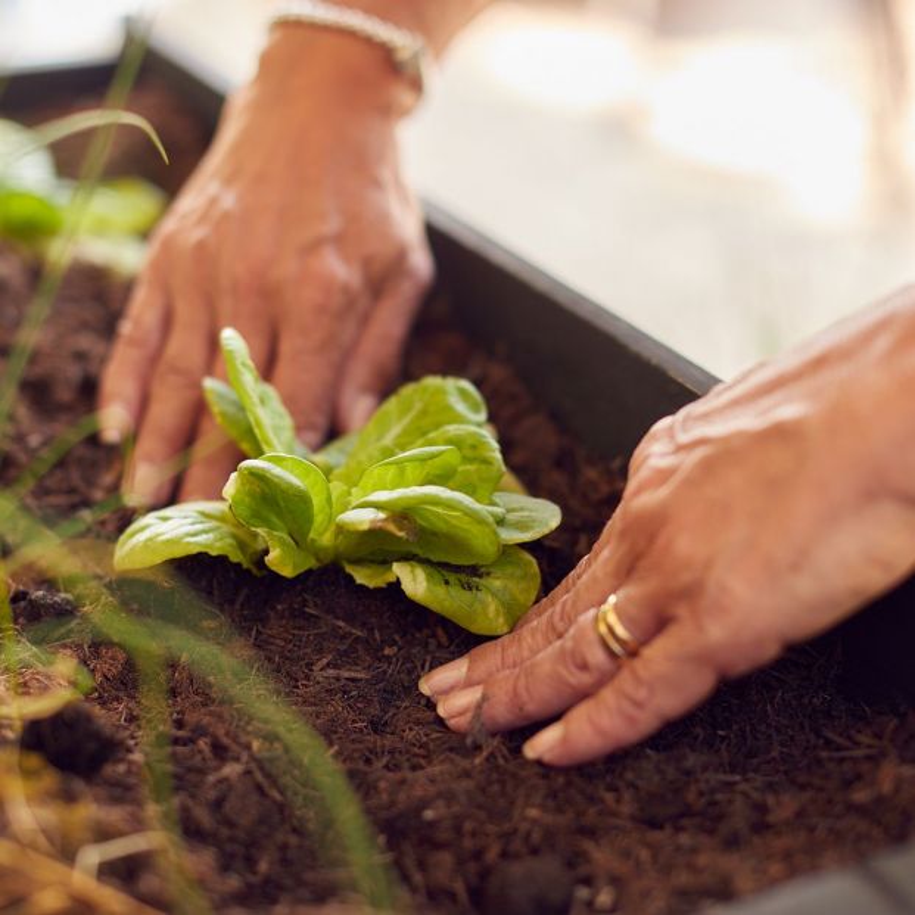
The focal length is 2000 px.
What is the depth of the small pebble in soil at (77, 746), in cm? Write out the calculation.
Endpoints: (30, 721), (92, 779)
Physical span ≈ 2.2 cm
Apparent span = √((92 - 30)² + (779 - 721)²) = 85 px
Distance = focal length · physical span / apparent span = 2000 · 2.2 / 85 = 51.8 cm
